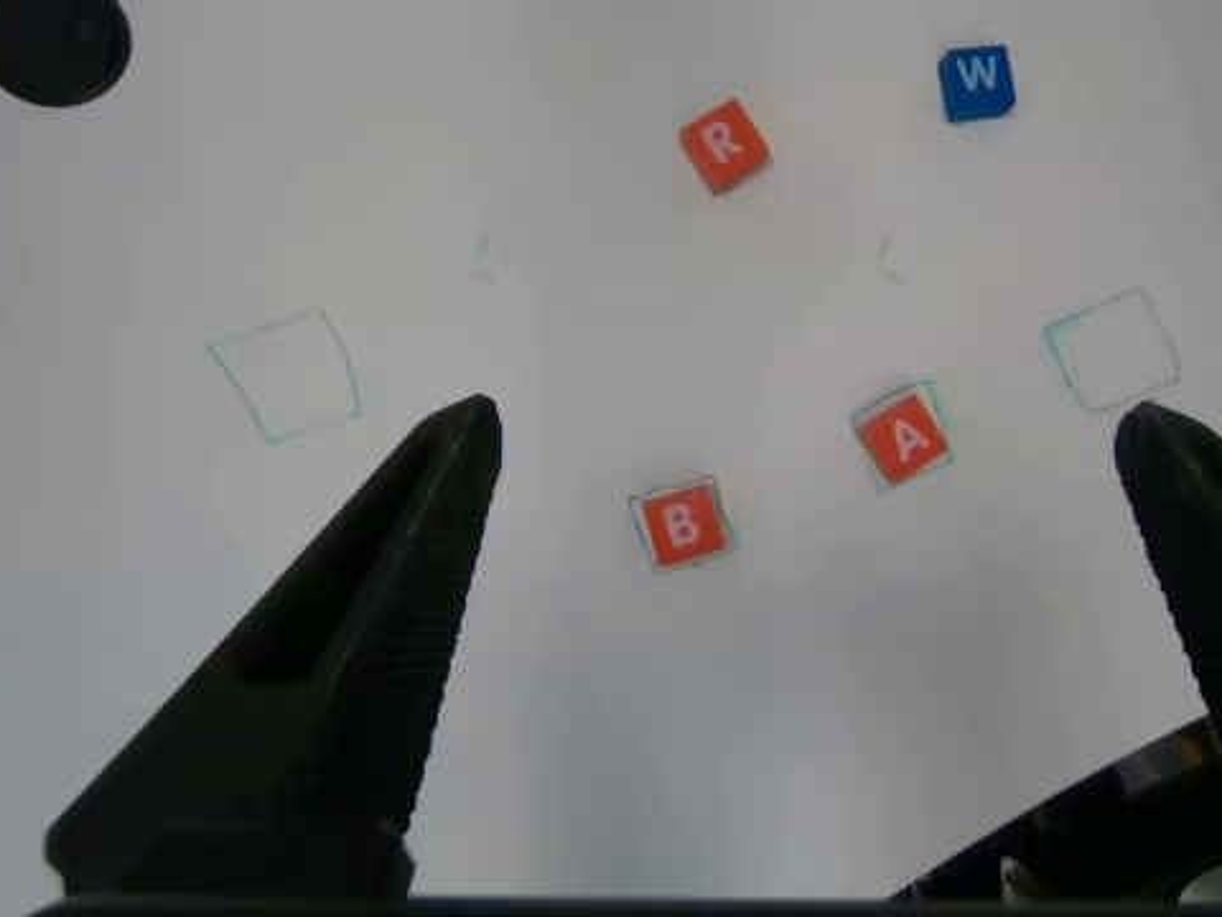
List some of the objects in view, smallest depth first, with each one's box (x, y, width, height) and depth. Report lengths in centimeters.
red letter block: [631, 476, 102, 97], 35.8 cm
red letter block: [680, 99, 89, 95], 36.3 cm
red letter block: [853, 382, 99, 105], 37.2 cm
blue letter block: [937, 46, 79, 76], 38.2 cm

